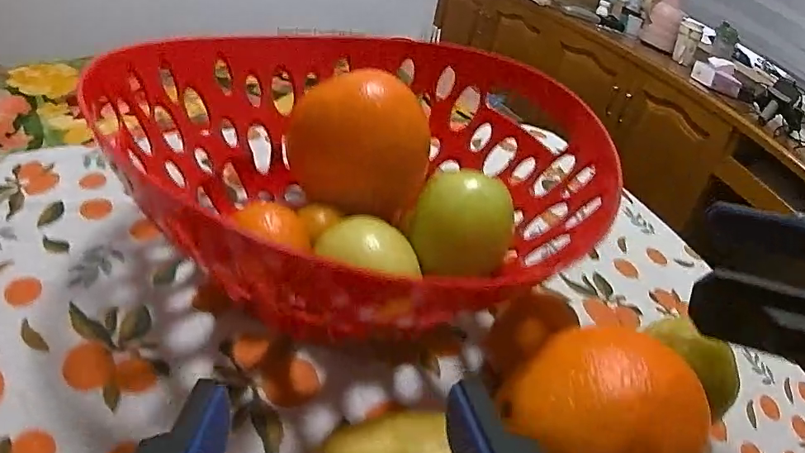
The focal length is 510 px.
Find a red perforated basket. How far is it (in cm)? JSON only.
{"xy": [187, 120], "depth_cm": 26.3}
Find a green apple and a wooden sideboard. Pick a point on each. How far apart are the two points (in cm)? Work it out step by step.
Green apple: at (461, 228), depth ≈ 21.7 cm
Wooden sideboard: at (691, 145), depth ≈ 117.2 cm
Offset in the image plane ≈ 100.0 cm
Depth offset = 117.2 − 21.7 = 95.5 cm
Straight-line distance = √(offset in the image plane² + depth offset²) = √(100.0² + 95.5²) = 138.3 cm
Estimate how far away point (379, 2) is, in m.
2.130
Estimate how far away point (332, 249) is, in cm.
21.5
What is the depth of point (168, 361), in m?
0.209
